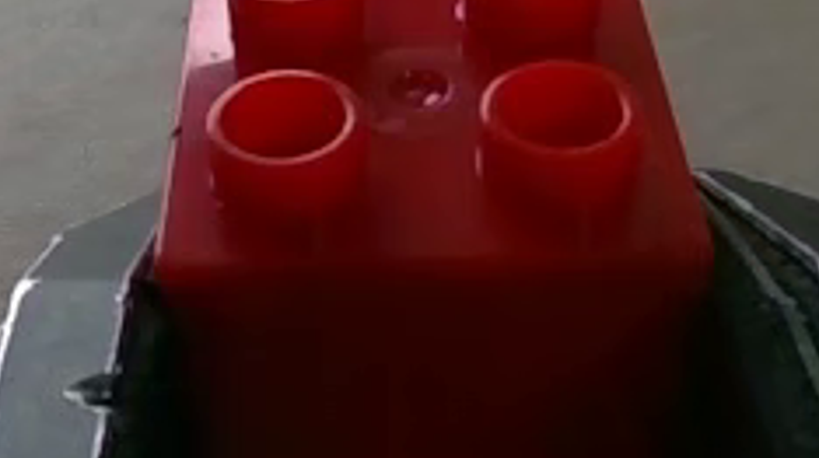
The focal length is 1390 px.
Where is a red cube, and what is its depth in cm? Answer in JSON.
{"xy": [435, 260], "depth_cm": 7.4}
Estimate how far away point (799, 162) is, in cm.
13.0
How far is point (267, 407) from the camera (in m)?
0.080
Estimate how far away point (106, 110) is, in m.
0.143
